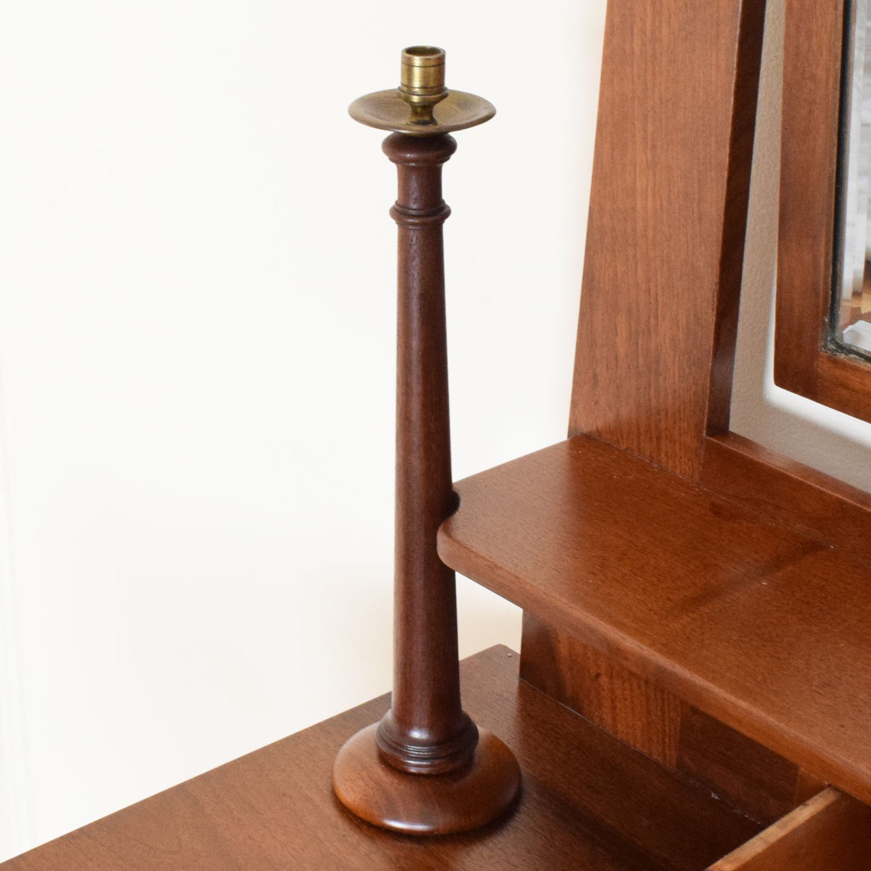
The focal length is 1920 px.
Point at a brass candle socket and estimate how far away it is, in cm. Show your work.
Pixel: (421, 99)
Edge pixels: (349, 106), (490, 103)
Apparent size = sqrt((490 - 349)^2 + (106 - 103)^2) = 141 px
True size ≈ 7.0 cm
Distance from the camera = focal length * true size / apparent size = 1920 * 7.0 / 141 = 95.3 cm
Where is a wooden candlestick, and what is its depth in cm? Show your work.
Pixel: (424, 692)
Edge pixels: (424, 46), (424, 833)
Apparent size = 833 - 46 = 787 px
True size ≈ 43.4 cm
Distance from the camera = focal length * true size / apparent size = 1920 * 43.4 / 787 = 105.9 cm
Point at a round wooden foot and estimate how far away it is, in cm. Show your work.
Pixel: (425, 790)
Edge pixels: (333, 785), (519, 790)
Apparent size = sqrt((519 - 333)^2 + (790 - 785)^2) = 186 px
True size ≈ 10.5 cm
Distance from the camera = focal length * true size / apparent size = 1920 * 10.5 / 186 = 108.4 cm
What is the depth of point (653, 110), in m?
1.033
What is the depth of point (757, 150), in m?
1.031
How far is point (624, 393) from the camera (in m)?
1.101
